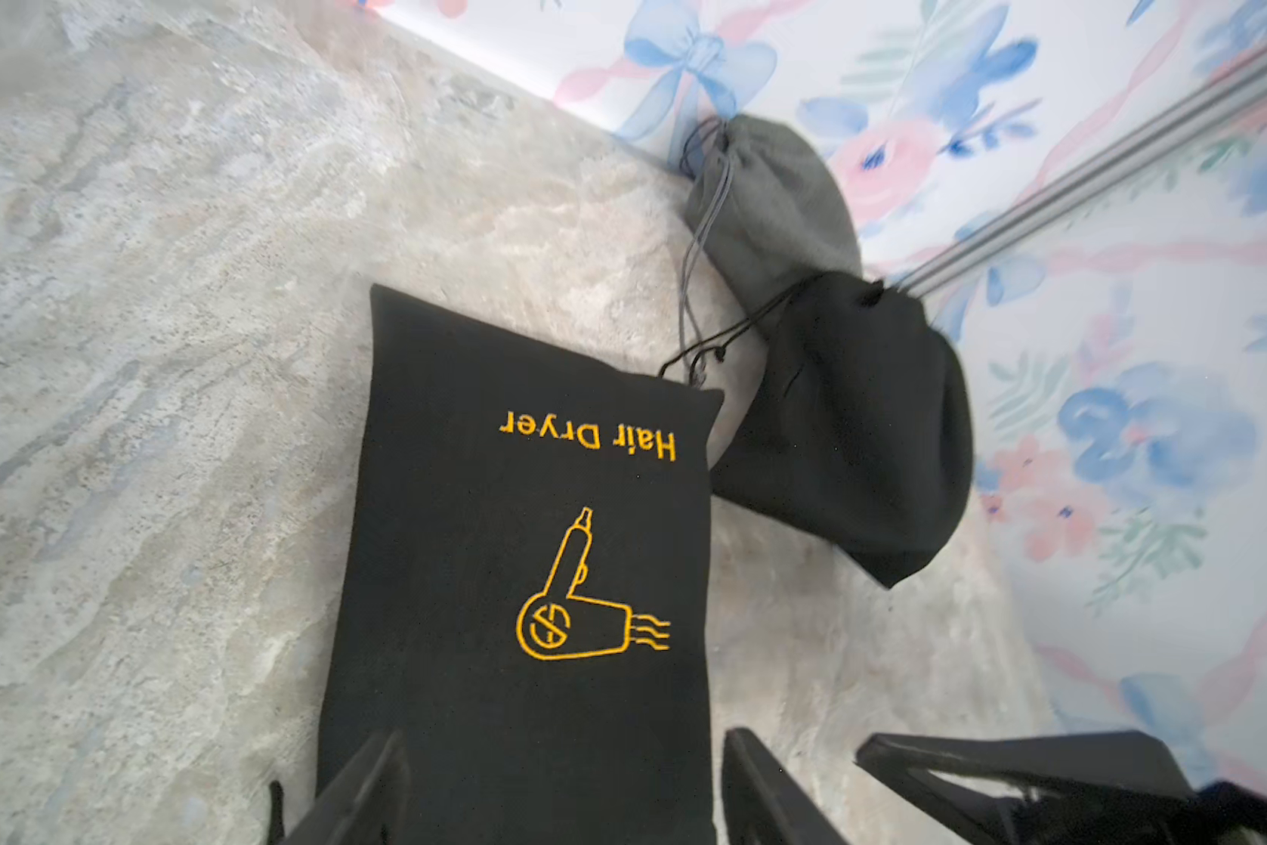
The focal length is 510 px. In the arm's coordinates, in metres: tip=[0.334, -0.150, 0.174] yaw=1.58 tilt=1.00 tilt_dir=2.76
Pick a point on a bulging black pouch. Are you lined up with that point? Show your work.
Bulging black pouch: at (864, 424)
Going straight down, the gripper lands at: (382, 725)
Error right in the image ~ 0.270 m
Error up in the image ~ 0.167 m
Image right, in the arm's axes = (cos(yaw), sin(yaw)) = (cos(1.58), sin(1.58)) = (-0.009, 1.000)
Image up, in the arm's axes = (-sin(yaw), cos(yaw)) = (-1.000, -0.009)
Move = error right * image right + error up * image up = 0.270 * (-0.009, 1.000) + 0.167 * (-1.000, -0.009) = (-0.169, 0.268) m
New position = tip + move = (0.334, -0.150) + (-0.169, 0.268) = (0.165, 0.118) m
Length of the move = sqrt((-0.169)**2 + 0.268**2) = 0.317 m
Lined up (within 0.02 m)? 0.317 >= 0.02, so no
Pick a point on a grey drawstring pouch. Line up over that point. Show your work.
Grey drawstring pouch: at (770, 205)
Going straight down, the gripper lands at: (382, 725)
Error right in the image ~ 0.231 m
Error up in the image ~ 0.344 m
Image right, in the arm's axes = (cos(yaw), sin(yaw)) = (cos(1.58), sin(1.58)) = (-0.009, 1.000)
Image up, in the arm's axes = (-sin(yaw), cos(yaw)) = (-1.000, -0.009)
Move = error right * image right + error up * image up = 0.231 * (-0.009, 1.000) + 0.344 * (-1.000, -0.009) = (-0.346, 0.228) m
New position = tip + move = (0.334, -0.150) + (-0.346, 0.228) = (-0.012, 0.078) m
Length of the move = sqrt((-0.346)**2 + 0.228**2) = 0.414 m
Lined up before the move (within 0.02 m)? 0.414 >= 0.02, so no
